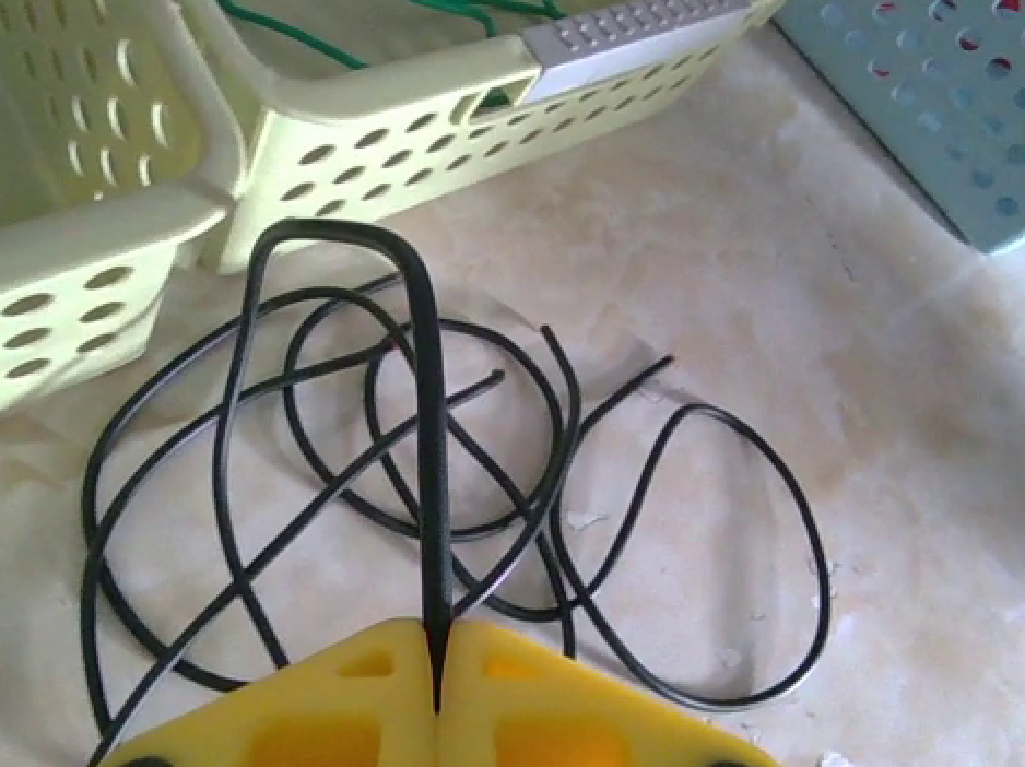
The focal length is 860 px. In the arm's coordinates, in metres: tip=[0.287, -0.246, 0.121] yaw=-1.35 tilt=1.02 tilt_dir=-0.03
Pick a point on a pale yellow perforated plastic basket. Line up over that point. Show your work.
Pale yellow perforated plastic basket: at (392, 154)
Spot straight below the gripper: (243, 752)
Offset right in the image ≈ 0.013 m
Offset up in the image ≈ 0.129 m
Image right, in the arm's axes = (cos(yaw), sin(yaw)) = (cos(-1.35), sin(-1.35)) = (0.219, -0.976)
Image up, in the arm's axes = (-sin(yaw), cos(yaw)) = (0.976, 0.219)
Move = offset right × image right + offset up × image up = 0.013 × (0.219, -0.976) + 0.129 × (0.976, 0.219) = (0.129, 0.016) m
Target = tip + move = (0.287, -0.246) + (0.129, 0.016) = (0.416, -0.230) m
Length of the move = √(0.129² + 0.016²) = 0.130 m
Lined up before moving (within 0.02 m)? 0.130 ≥ 0.02, so no
